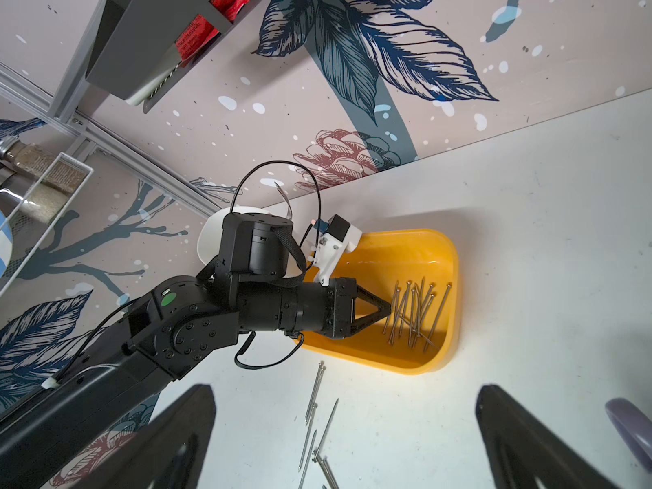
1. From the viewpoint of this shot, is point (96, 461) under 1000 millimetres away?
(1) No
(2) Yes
2
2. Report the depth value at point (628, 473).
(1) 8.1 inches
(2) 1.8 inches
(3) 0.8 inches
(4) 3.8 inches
1
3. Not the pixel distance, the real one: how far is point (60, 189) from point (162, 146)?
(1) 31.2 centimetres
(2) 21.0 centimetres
2
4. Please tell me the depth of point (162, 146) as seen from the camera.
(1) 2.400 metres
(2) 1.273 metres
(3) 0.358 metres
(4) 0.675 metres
4
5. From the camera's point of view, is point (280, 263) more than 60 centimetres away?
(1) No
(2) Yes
1
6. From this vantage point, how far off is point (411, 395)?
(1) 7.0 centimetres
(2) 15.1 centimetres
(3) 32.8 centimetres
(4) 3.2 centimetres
3
